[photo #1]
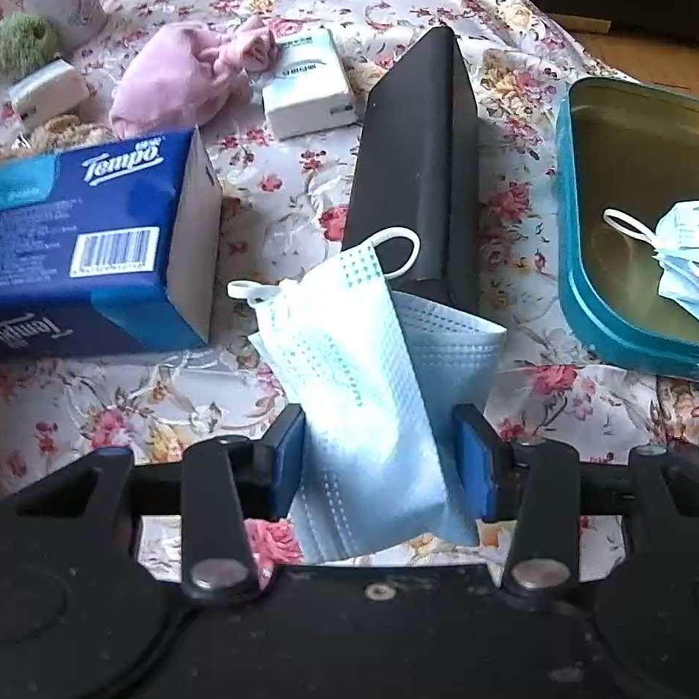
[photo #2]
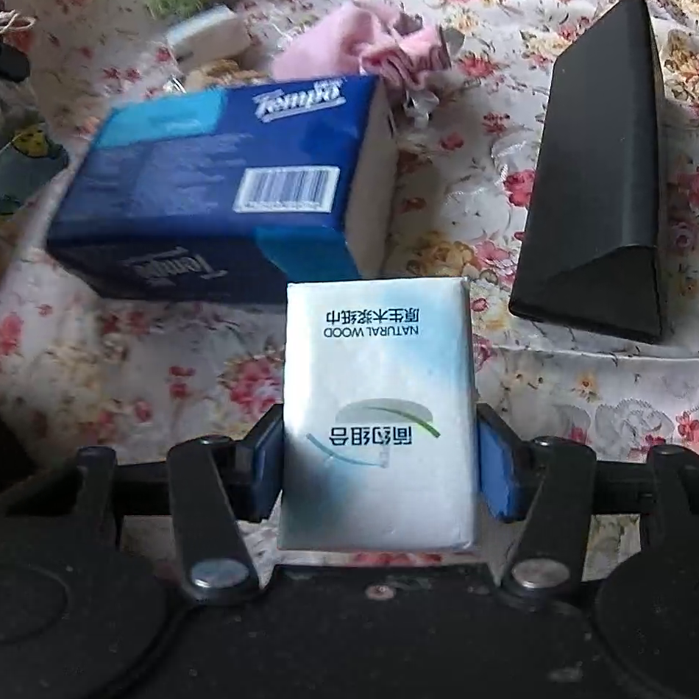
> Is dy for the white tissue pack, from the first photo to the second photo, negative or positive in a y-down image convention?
Positive.
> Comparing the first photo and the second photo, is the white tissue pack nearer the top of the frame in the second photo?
No.
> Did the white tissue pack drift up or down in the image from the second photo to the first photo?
Up.
